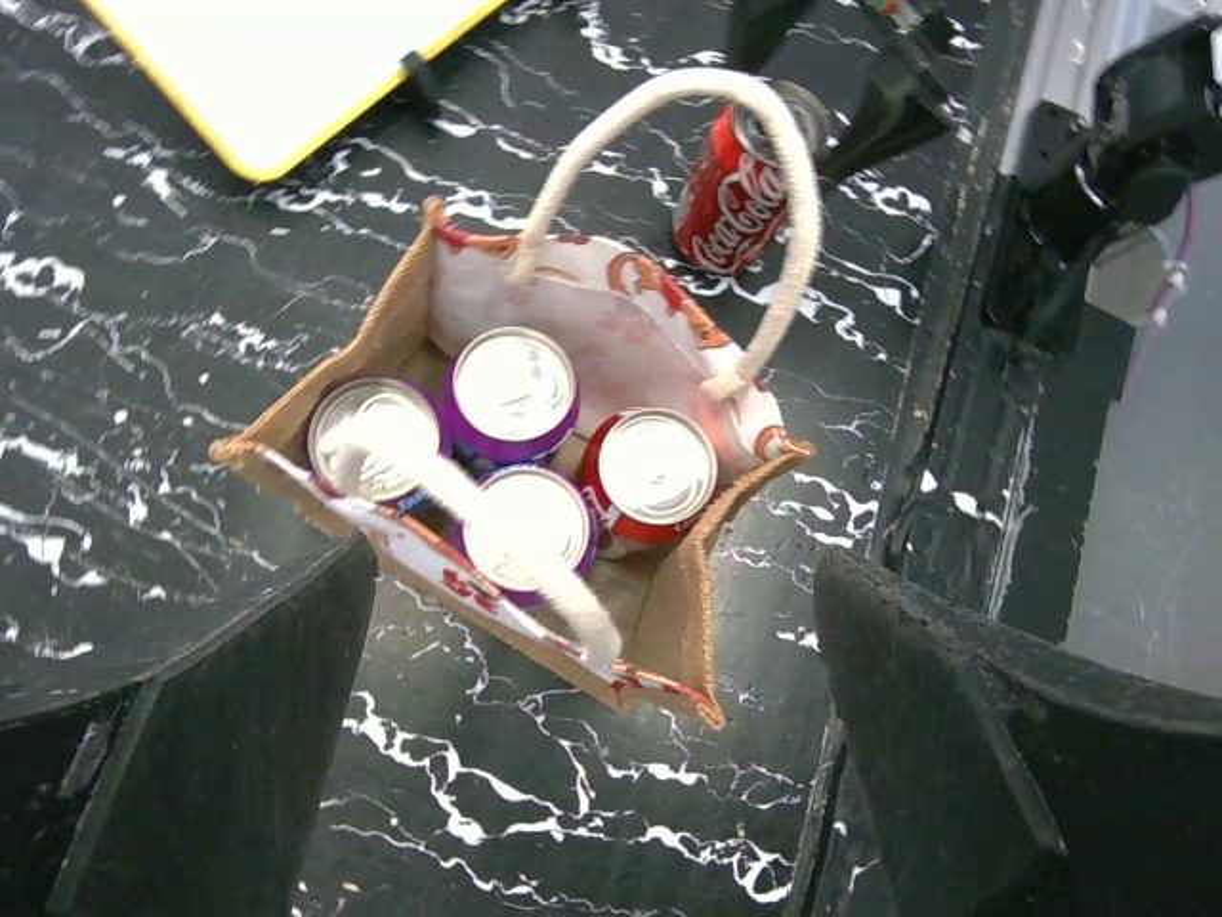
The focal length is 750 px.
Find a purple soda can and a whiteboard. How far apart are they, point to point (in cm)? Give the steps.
Purple soda can: at (510, 386), depth: about 33.7 cm
Whiteboard: at (270, 77), depth: about 42.4 cm
Gap across the image: about 23.8 cm
Depth gap = 42.4 - 33.7 = 8.7 cm
Distance = sqrt(gap across the image^2 + depth gap^2) = sqrt(23.8^2 + 8.7^2) = 25.3 cm
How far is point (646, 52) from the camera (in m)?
0.528
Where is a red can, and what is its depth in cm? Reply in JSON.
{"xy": [732, 205], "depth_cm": 41.8}
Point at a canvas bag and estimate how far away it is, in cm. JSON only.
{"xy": [646, 635], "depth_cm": 40.7}
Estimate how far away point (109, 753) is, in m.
0.071
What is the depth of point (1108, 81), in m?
0.443
